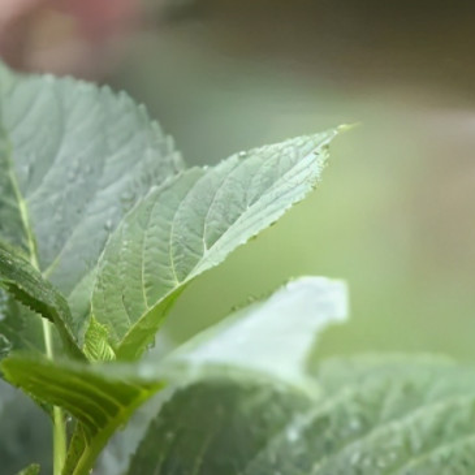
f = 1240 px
(1) Is pixel (35, 167) set back farther from the camera than the green leaf at (197, 232)? Format: JSON
Solution: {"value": true}
(2) depth from camera for pixel (133, 121)
[metres] Format: JSON
Solution: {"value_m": 0.376}
(3) Out of pixel (117, 289) and pixel (98, 103), which one is the farther away? Format: JSON
Solution: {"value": "pixel (98, 103)"}
(4) How far from the green leaf at (197, 232) is pixel (133, 121)? [metres] Format: JSON
Solution: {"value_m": 0.080}
